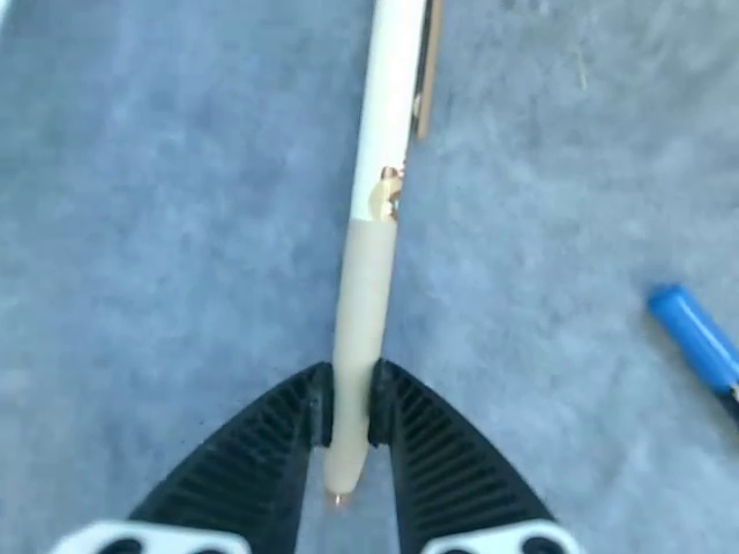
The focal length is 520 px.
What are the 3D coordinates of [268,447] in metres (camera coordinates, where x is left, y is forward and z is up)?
(0.021, 0.096, -0.031)

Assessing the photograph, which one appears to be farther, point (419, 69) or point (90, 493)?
point (90, 493)

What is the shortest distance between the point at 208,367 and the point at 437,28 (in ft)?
0.319

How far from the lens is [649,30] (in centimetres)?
11.1

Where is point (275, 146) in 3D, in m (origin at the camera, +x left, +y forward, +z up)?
(0.025, 0.121, 0.031)

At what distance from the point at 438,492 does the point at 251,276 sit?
6.8cm

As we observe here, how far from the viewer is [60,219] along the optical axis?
0.421 ft

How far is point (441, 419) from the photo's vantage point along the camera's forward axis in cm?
10.4

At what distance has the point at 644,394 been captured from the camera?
4.92 inches

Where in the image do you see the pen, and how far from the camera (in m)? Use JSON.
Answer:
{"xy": [379, 163], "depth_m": 0.116}

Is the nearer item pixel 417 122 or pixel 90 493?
pixel 417 122

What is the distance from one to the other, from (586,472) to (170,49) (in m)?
0.141

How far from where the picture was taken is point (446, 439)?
3.90 inches

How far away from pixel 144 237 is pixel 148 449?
56 mm

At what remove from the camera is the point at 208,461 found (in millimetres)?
91

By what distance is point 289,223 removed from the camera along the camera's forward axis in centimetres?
12.4

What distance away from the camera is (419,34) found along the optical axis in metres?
0.113

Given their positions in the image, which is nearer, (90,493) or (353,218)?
(353,218)
